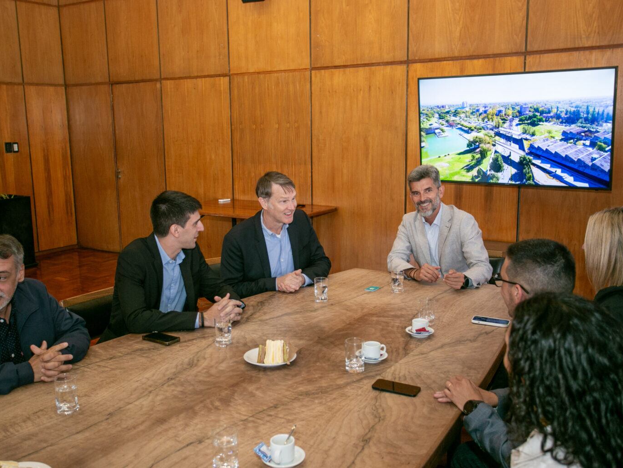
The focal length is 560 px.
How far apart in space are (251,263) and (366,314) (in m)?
1.02

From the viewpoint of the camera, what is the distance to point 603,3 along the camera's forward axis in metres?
4.76

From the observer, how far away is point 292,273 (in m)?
3.40

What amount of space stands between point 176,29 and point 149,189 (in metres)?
2.23

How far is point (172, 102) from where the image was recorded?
300 inches

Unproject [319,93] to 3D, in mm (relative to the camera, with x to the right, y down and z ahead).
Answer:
(93, -1592, 6418)

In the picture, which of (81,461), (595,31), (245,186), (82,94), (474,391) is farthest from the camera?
(82,94)

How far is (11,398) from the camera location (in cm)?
198

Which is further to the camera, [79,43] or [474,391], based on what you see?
[79,43]

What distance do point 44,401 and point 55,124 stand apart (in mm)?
7583

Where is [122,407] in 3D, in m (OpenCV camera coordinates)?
(-0.65, 0.59, 1.91)

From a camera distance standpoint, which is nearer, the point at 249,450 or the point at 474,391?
the point at 249,450

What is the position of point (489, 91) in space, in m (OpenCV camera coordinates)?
(1.62, -1.30, 5.19)

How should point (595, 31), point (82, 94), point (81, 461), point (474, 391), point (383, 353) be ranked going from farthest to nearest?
point (82, 94) > point (595, 31) > point (383, 353) > point (474, 391) > point (81, 461)

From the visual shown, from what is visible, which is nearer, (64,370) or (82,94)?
(64,370)

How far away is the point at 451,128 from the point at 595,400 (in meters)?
4.40

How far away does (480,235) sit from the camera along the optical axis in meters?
3.76

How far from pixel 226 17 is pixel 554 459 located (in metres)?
6.69

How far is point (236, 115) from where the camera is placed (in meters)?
7.12

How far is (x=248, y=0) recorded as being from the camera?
6.65m

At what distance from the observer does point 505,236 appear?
214 inches

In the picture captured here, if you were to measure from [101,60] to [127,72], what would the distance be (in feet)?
1.79

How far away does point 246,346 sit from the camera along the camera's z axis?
2.46m
